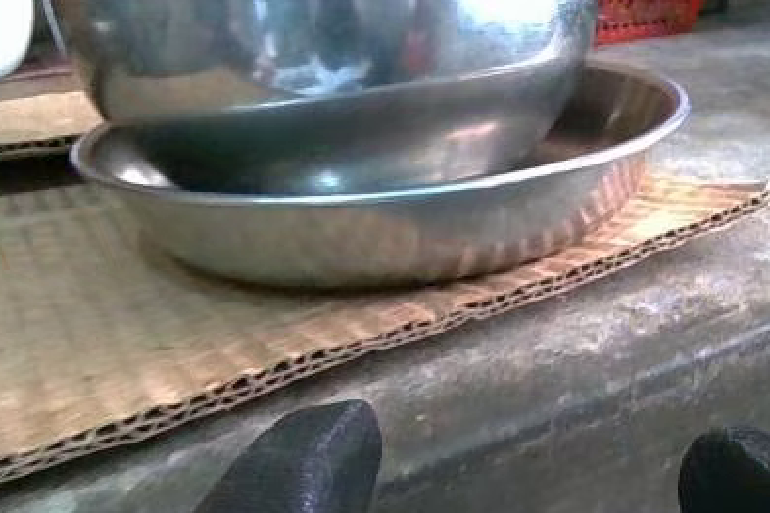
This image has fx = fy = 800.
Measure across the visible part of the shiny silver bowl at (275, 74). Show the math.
Real size ≈ 12.5 cm
Opposite edges: (84, 84), (583, 58)
Size in pixels = √((583 − 84)² + (84 − 58)²) = 500 px
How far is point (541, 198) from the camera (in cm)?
17.4
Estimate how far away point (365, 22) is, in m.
0.17
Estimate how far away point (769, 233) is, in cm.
23.5
